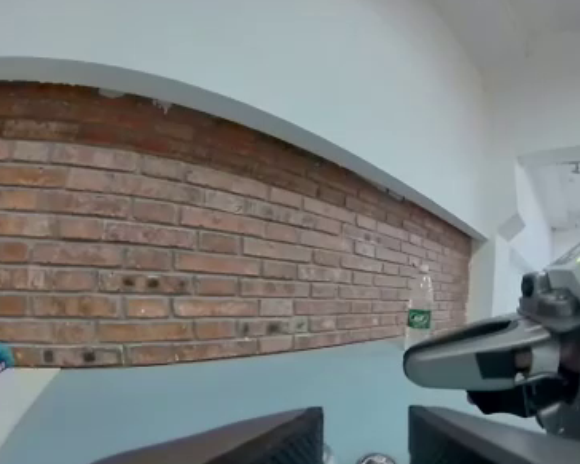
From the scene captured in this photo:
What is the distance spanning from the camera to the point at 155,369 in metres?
0.53

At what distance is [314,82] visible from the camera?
2.436ft

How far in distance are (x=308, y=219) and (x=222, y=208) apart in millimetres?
276

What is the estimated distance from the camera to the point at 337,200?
2.940 feet

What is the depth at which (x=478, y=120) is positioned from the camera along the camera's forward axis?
1.47 meters

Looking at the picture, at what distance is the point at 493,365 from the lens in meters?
0.09

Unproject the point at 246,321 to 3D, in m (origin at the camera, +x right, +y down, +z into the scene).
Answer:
(-0.135, 0.249, 0.683)

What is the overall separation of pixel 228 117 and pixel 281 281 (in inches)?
19.36

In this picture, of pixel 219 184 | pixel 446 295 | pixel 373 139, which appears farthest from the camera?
pixel 446 295

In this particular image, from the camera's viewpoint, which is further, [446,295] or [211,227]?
[446,295]

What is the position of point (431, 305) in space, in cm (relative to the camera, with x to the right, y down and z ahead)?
(48.7, 24.5, 71.6)

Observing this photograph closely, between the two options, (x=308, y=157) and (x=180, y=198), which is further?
(x=308, y=157)

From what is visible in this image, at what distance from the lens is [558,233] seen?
351.9cm

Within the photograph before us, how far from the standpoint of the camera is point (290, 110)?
2.264 ft

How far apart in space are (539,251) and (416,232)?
3712mm

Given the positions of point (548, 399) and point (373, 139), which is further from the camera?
point (373, 139)

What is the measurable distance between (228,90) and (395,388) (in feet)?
2.74

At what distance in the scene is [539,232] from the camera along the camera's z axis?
8.864 ft

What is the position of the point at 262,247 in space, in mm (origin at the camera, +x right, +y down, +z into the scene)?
(-83, 46, 742)

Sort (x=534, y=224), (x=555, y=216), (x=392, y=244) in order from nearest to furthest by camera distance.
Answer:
(x=392, y=244), (x=534, y=224), (x=555, y=216)

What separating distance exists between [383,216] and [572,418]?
1.00 meters

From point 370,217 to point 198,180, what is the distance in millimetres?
639

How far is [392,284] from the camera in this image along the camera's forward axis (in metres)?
0.99
